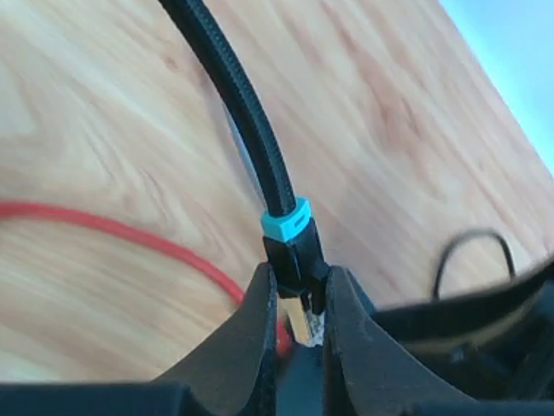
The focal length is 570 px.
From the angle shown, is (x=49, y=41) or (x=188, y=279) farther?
(x=188, y=279)

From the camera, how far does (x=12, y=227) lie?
0.716 ft

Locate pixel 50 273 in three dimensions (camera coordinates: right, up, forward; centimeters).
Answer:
(-8.7, -2.5, 22.6)

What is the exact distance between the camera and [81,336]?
0.230 meters

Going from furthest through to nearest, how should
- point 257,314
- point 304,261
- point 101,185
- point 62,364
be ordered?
1. point 101,185
2. point 62,364
3. point 304,261
4. point 257,314

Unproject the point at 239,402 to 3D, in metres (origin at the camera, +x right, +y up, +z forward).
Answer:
(-0.004, -0.023, 0.069)

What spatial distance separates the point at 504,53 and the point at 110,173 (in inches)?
16.15

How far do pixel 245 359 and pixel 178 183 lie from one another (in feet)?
0.633

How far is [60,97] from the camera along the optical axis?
0.239m

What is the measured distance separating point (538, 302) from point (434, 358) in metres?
0.052

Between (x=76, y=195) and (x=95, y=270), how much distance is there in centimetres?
3.2

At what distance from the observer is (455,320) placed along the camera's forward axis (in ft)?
0.940

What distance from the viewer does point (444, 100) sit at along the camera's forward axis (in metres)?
0.469

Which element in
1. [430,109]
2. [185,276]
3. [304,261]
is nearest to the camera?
[304,261]

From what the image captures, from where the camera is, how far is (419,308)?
11.76 inches

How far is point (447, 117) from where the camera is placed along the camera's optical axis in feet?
1.537

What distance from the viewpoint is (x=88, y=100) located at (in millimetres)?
248

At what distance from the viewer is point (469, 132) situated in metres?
0.491

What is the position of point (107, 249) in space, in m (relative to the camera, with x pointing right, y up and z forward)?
(-0.071, -0.018, 0.244)

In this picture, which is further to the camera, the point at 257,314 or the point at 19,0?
the point at 19,0

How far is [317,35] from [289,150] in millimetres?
85

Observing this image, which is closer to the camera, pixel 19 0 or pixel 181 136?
pixel 19 0

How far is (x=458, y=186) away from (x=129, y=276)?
304 millimetres
